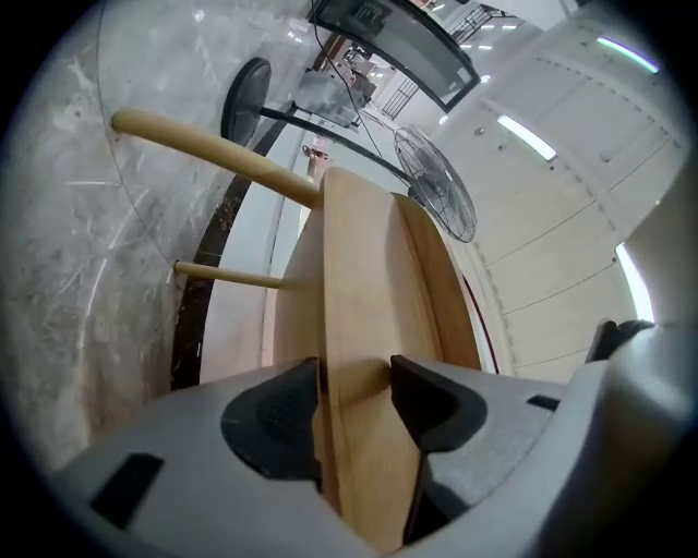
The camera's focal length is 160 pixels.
(1) If I'm looking through this camera, how far away is the point at (256, 218)? Use a full sentence.
Solution: The distance between the camera and the point at (256, 218) comes out to 25.9 inches.
(2) The point at (242, 223) from the wooden panel @ (364, 317), distance? Use a full sentence. (Use "unknown" if it's out of view.)
Solution: The distance separating the point at (242, 223) and the wooden panel @ (364, 317) is roughly 28.7 inches.
(3) Which is farther from the spot the photo was taken from, the point at (300, 156) or the point at (433, 300)? Use a full sentence.
Solution: Of the point at (300, 156) and the point at (433, 300), the one with the larger depth is the point at (300, 156).
